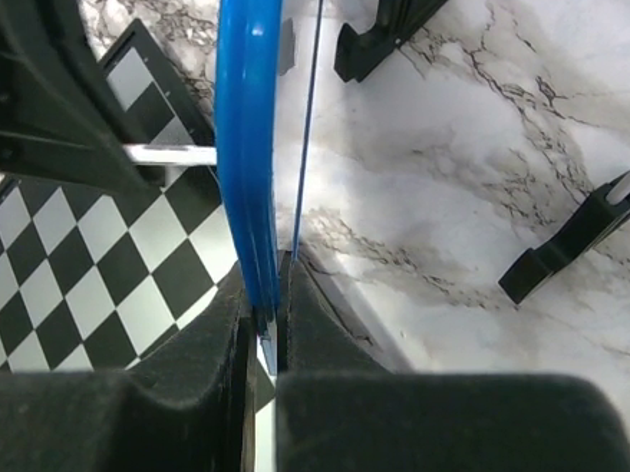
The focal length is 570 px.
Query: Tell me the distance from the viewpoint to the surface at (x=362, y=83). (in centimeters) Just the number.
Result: 31.6
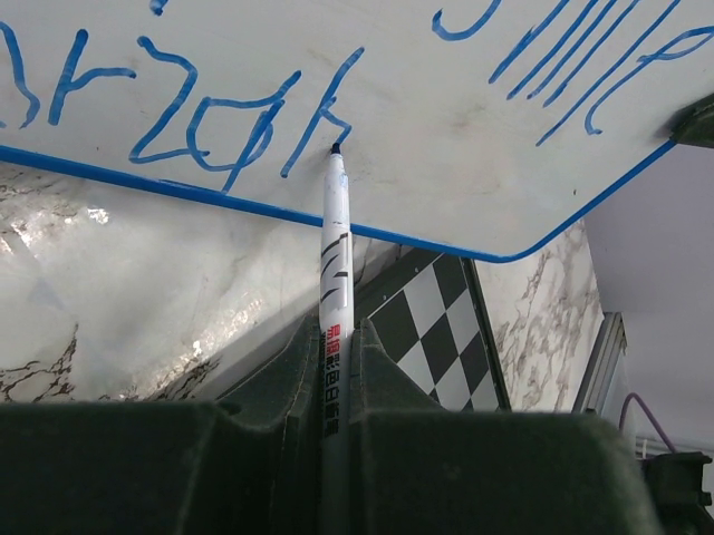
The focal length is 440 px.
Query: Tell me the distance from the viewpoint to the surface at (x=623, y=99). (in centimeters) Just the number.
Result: 16.2
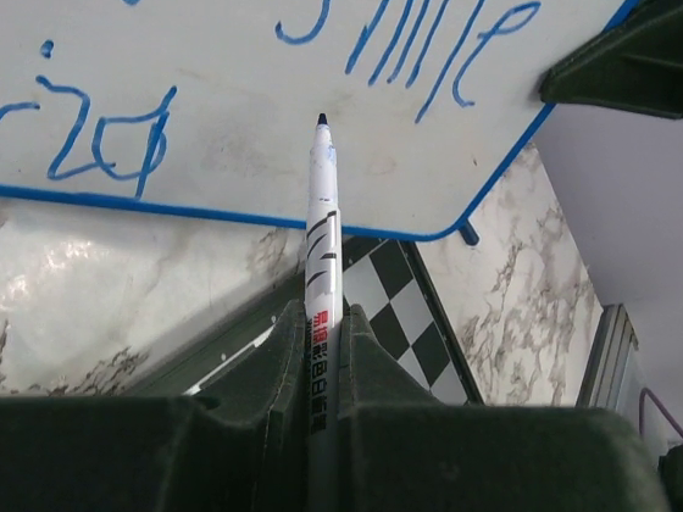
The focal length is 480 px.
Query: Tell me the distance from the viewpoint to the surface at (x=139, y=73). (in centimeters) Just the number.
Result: 15.6
